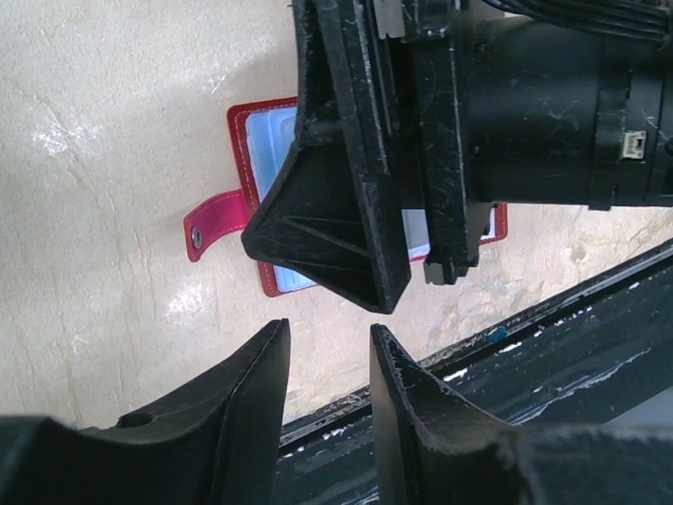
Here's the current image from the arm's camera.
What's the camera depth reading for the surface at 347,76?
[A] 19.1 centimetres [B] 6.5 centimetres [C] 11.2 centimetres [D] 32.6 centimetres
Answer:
[C] 11.2 centimetres
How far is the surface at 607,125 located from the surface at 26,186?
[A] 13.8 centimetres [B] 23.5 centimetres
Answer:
[B] 23.5 centimetres
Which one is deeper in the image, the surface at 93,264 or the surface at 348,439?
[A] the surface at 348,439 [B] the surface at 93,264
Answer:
[A] the surface at 348,439
